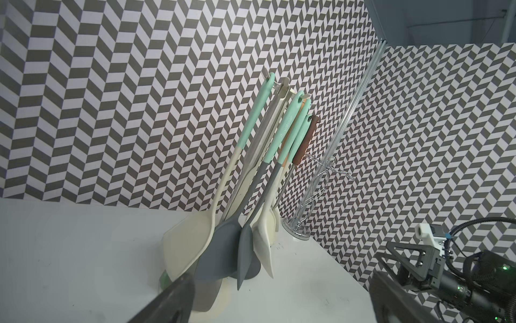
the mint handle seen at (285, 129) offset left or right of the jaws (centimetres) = right by 1.9
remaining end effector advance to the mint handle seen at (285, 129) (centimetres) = 21.9
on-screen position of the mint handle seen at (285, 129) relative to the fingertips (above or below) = above
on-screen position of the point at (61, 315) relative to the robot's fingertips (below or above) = below
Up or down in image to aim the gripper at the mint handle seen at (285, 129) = up
